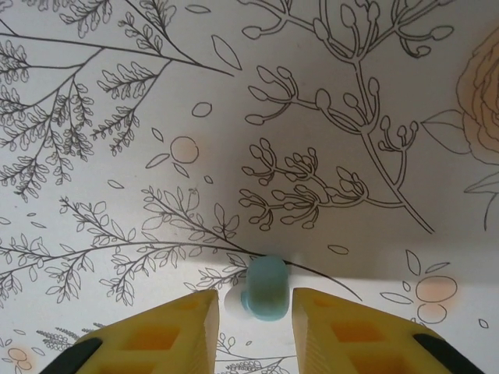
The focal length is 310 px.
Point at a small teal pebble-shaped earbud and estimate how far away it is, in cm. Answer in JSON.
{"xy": [267, 287], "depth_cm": 9.6}
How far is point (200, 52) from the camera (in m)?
0.084
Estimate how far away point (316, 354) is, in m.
0.064
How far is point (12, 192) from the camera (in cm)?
10.8
